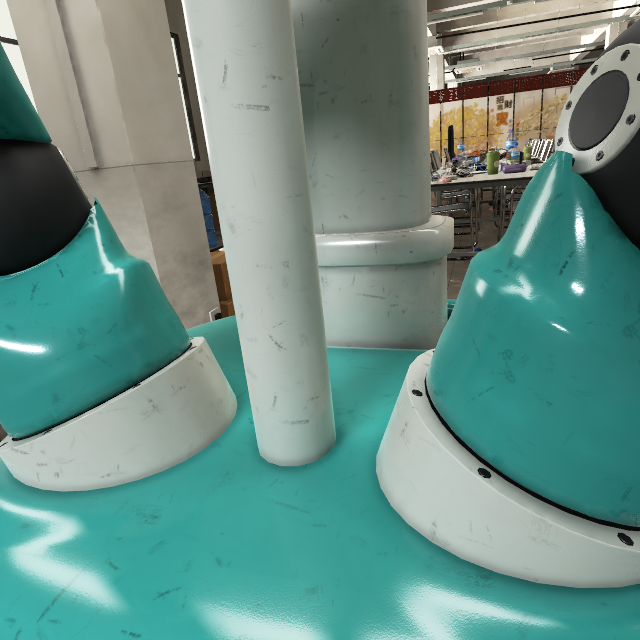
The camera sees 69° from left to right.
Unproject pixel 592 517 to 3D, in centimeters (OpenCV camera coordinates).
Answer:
(11.1, 8.1, 18.9)

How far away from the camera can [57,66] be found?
71.98 inches

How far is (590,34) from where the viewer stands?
15632 millimetres

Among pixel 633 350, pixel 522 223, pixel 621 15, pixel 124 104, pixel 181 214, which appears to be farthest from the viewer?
pixel 621 15

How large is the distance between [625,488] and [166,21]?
2464mm

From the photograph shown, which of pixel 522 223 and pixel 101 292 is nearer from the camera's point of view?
pixel 522 223

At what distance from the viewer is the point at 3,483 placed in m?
0.29

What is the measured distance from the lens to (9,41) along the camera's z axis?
16.170 feet

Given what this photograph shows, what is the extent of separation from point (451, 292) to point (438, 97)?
8.12m

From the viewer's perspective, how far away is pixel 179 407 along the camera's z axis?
0.30 meters

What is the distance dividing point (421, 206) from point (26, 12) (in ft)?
7.02

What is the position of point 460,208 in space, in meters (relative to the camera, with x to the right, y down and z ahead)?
(1.227, -0.974, 4.040)

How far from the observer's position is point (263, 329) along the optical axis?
0.830ft

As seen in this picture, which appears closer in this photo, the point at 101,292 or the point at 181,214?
the point at 101,292

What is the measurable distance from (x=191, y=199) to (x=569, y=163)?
225.2 cm

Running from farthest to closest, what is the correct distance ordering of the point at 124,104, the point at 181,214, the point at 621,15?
1. the point at 621,15
2. the point at 181,214
3. the point at 124,104

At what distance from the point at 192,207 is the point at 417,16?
203.8cm

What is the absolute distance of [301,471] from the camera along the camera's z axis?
0.28 metres

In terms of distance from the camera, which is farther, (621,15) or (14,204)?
(621,15)

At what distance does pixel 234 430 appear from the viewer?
32.3 centimetres

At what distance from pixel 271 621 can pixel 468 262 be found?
13.637 feet

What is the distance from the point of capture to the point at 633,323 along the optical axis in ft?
0.56

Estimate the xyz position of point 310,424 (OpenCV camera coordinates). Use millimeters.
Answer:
(-6, 62, 275)
